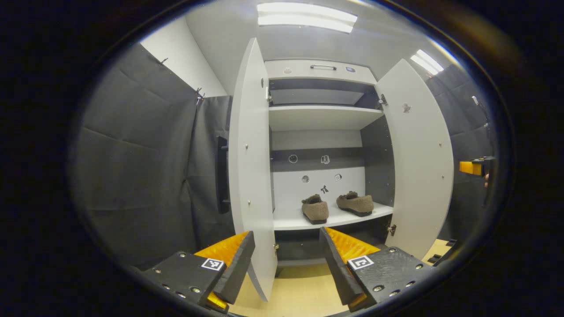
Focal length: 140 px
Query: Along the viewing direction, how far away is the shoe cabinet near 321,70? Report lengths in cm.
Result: approximately 50.9cm
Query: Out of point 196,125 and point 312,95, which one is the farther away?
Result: point 196,125
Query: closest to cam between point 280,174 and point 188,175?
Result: point 280,174
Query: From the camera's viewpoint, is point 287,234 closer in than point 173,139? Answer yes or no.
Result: yes
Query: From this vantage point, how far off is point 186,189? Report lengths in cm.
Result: approximately 81.6cm
